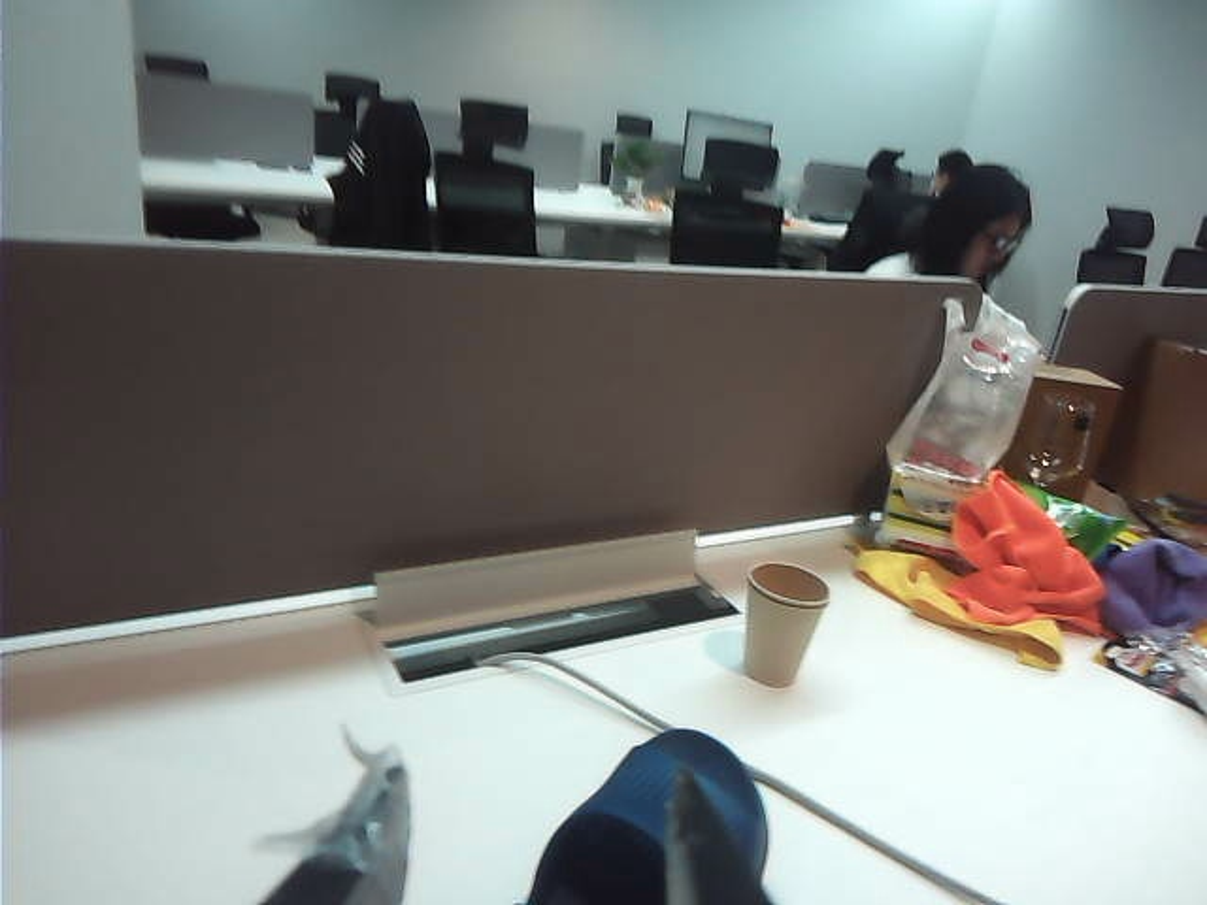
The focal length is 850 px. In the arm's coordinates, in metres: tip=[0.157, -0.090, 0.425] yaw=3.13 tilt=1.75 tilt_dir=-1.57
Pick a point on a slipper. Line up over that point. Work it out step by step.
Slipper: at (634, 802)
Where the gripper would land: below the image
Gap right in the image: about 0.041 m
Gap up in the image: about 0.334 m
Image right, in the arm's axes = (cos(yaw), sin(yaw)) = (cos(3.13), sin(3.13)) = (-1.000, 0.012)
Image up, in the arm's axes = (-sin(yaw), cos(yaw)) = (-0.012, -1.000)
Move = gap right * image right + gap up * image up = 0.041 * (-1.000, 0.012) + 0.334 * (-0.012, -1.000) = (-0.045, -0.334) m
New position = tip + move = (0.157, -0.090) + (-0.045, -0.334) = (0.112, -0.424) m
Distance to move = sqrt((-0.045)^2 + (-0.334)^2) = 0.337 m
Lined up before moving (within 0.02 m)? 0.337 >= 0.02, so no
